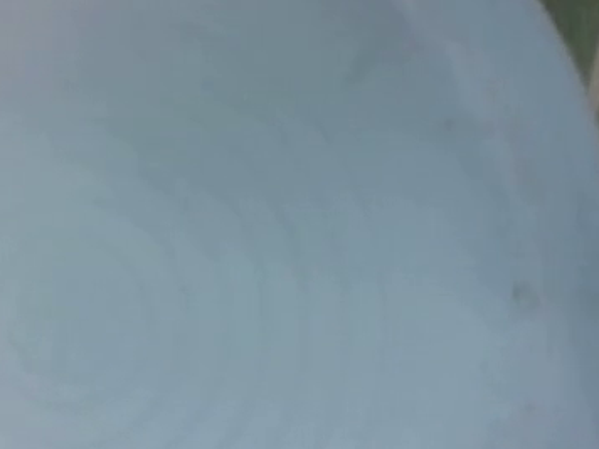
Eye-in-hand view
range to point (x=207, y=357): 0.20 metres.
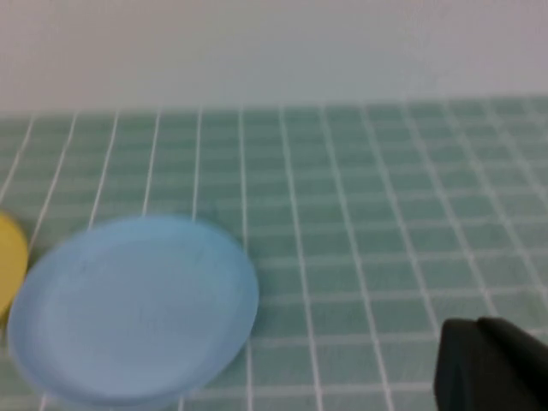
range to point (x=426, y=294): 0.43 metres.
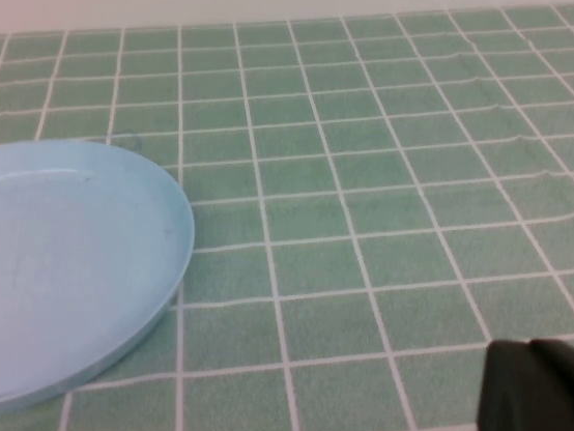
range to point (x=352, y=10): 0.58 metres.
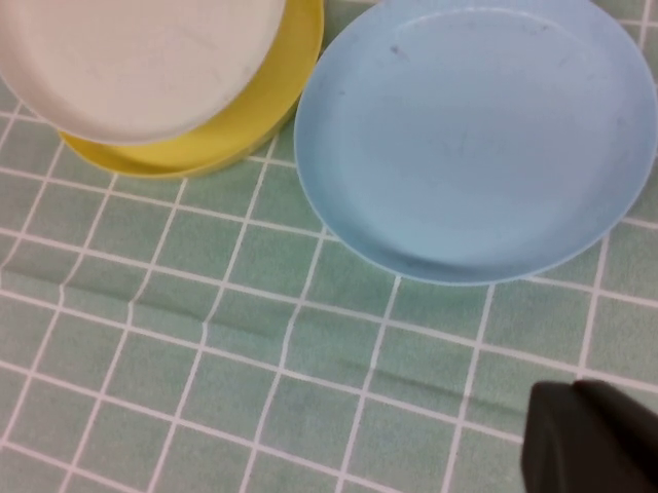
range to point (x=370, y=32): 0.39 metres.
